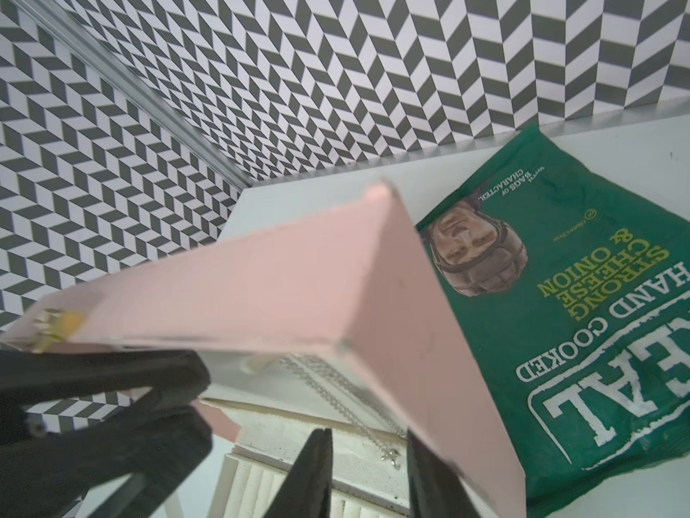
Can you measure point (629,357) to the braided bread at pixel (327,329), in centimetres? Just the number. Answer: Braided bread not found.
Point (472,131) is how far from the green crisp bag at pixel (588,313), in centimetres? Just the number. Answer: 23.0
Distance from camera: which is greater, point (557,259) or point (529,422)? Answer: point (557,259)
